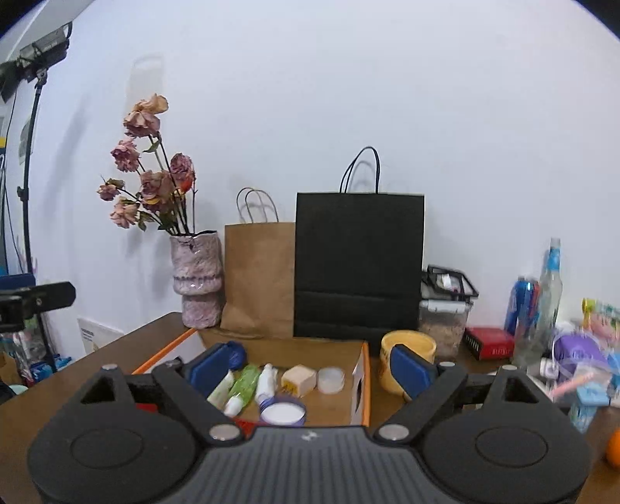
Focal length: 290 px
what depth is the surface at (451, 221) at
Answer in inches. Approx. 22.6 inches.
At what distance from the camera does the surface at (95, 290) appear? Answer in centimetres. Approx. 97.7 centimetres.
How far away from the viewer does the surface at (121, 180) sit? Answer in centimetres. Approx. 64.4 centimetres.
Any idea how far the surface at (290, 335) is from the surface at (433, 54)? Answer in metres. Approx. 0.759 metres.
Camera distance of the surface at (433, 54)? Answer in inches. Approx. 19.0 inches.
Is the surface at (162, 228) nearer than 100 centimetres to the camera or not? Yes.
